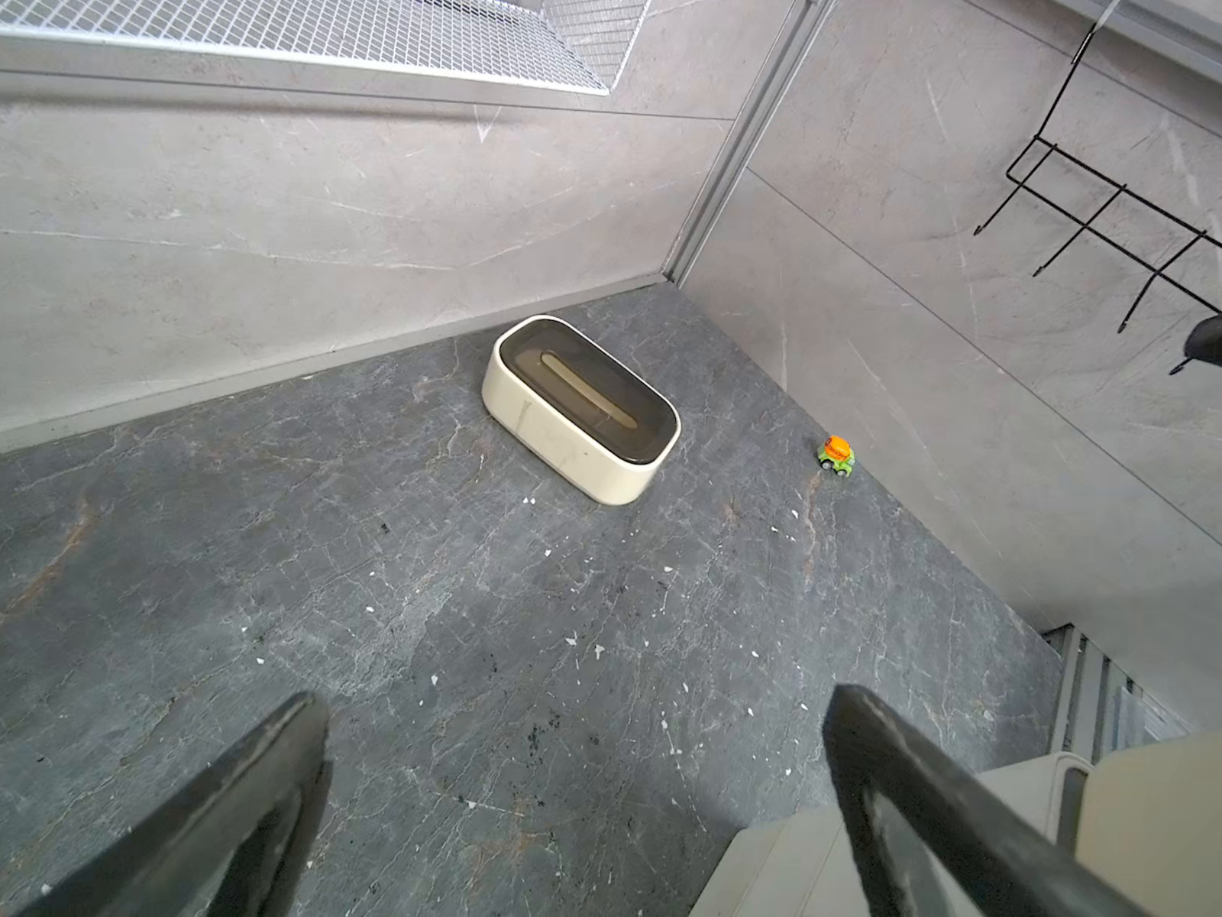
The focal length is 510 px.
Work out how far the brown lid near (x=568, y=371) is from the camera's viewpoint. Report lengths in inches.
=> Approx. 20.8 inches.
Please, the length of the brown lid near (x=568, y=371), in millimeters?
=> Approx. 188 millimeters.
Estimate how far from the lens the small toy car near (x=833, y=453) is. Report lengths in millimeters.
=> Approx. 675 millimeters.
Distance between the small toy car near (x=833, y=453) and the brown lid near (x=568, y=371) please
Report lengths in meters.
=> Approx. 0.384 meters.
